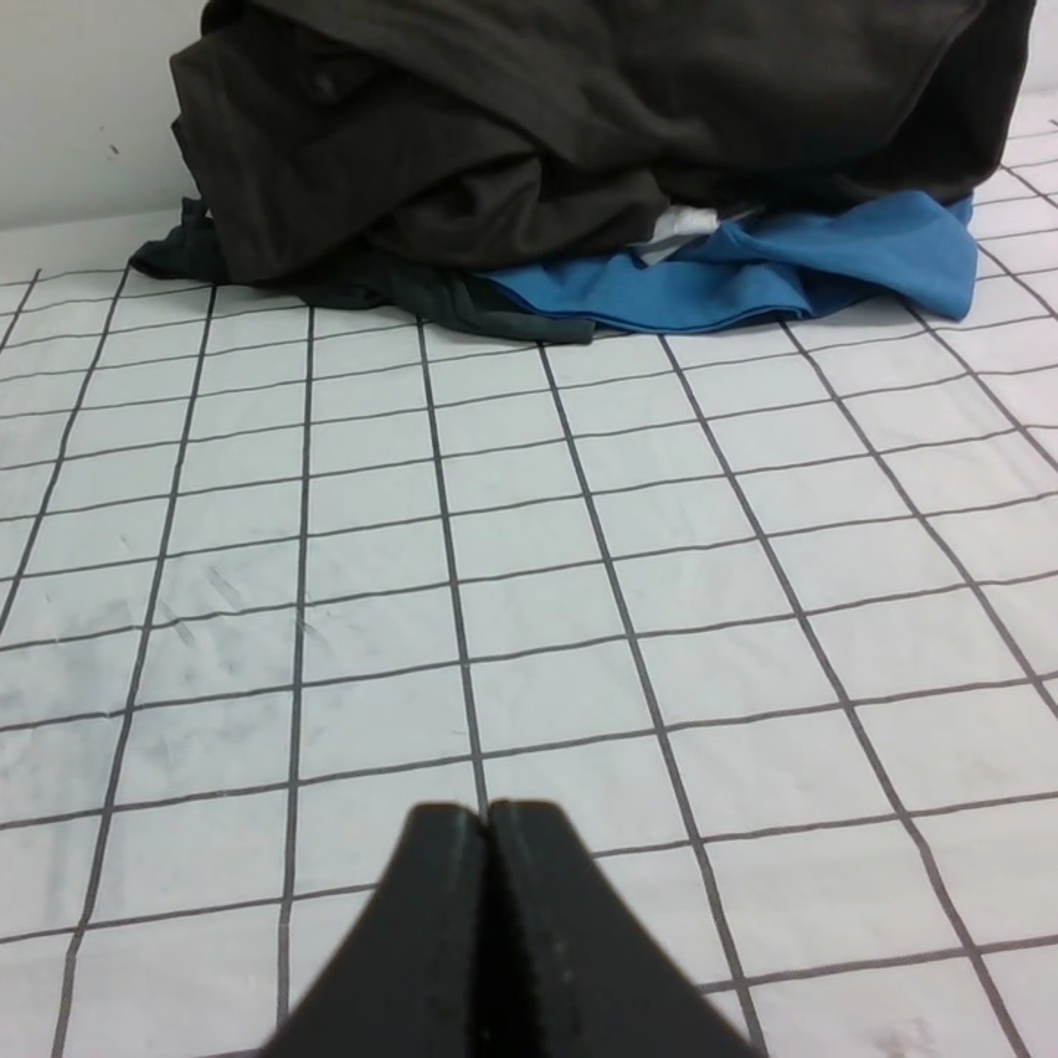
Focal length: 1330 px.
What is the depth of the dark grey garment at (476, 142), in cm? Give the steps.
True size ≈ 36.2 cm
Edges: (178, 142), (1005, 142)
Size in pixels = 1005 - 178 = 827 px
Distance from the camera = focal length * true size / size in pixels = 1330 * 36.2 / 827 = 58.2 cm
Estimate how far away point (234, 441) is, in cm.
50.5
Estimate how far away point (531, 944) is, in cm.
8.9
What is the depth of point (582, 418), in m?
0.48
